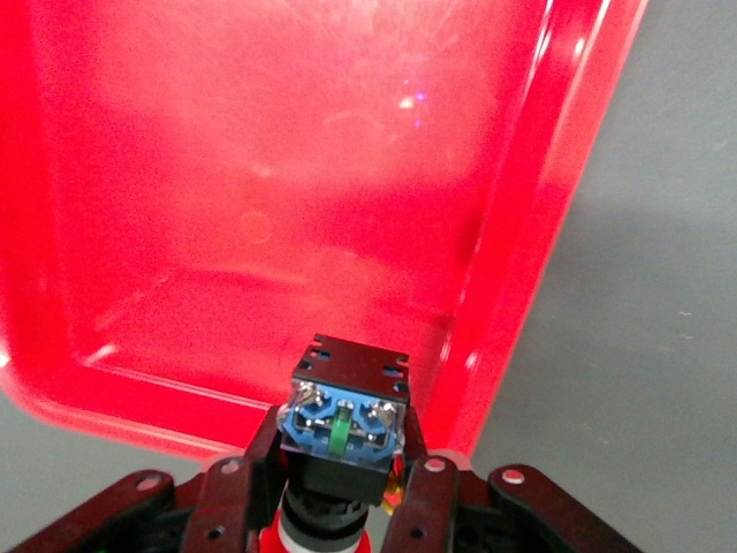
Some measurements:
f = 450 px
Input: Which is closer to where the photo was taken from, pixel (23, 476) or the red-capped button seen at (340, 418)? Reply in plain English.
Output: The red-capped button seen at (340, 418) is closer to the camera.
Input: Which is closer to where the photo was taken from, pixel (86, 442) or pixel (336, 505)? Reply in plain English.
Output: Pixel (336, 505) is closer to the camera.
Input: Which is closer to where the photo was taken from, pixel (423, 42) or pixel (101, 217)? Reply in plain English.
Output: Pixel (423, 42) is closer to the camera.
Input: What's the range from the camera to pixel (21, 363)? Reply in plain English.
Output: Pixel (21, 363) sits about 24.8 cm away.
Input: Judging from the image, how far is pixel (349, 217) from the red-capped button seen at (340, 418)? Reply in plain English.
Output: Roughly 11.2 cm in a straight line.
